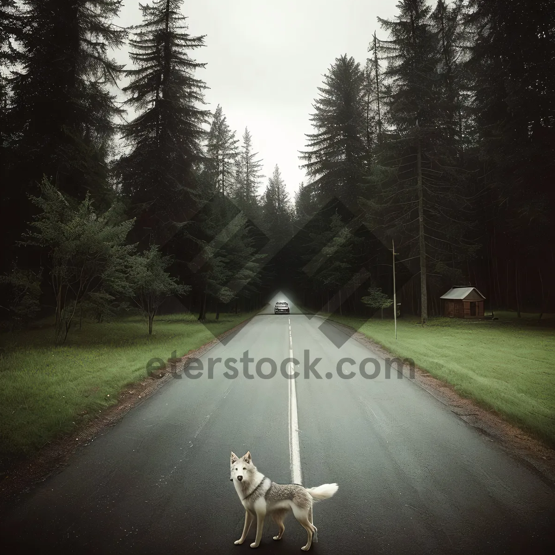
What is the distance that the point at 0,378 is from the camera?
26.2 ft

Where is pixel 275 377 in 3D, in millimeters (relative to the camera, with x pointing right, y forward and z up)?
(-63, 9087, -2992)

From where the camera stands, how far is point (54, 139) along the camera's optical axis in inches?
595

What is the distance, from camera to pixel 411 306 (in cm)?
3238

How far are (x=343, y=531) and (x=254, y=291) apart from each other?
35.6m

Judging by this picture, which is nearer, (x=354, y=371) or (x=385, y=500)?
(x=385, y=500)

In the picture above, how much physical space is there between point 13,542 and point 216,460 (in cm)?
229

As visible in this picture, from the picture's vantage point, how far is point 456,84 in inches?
1086

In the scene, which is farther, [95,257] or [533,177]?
[533,177]

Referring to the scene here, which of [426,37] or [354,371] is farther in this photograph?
[426,37]

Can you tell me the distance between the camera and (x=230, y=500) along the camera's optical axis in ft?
11.9

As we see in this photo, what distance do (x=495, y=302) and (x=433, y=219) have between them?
66.2ft

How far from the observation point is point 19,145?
1455 centimetres

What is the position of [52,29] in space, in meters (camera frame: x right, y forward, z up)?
(-11.36, 15.32, 12.54)

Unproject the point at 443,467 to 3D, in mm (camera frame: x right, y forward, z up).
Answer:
(2388, 4360, -2722)

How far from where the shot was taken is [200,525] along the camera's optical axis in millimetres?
3206

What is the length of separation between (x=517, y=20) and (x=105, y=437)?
27093 mm

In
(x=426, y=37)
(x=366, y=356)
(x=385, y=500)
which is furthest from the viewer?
(x=426, y=37)

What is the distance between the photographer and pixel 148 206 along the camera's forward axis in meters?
19.1

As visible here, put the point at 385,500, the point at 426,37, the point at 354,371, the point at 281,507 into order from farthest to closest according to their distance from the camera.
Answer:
the point at 426,37
the point at 354,371
the point at 385,500
the point at 281,507

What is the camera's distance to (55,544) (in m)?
2.93

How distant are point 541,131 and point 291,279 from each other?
157 ft

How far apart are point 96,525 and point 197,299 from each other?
2788 centimetres
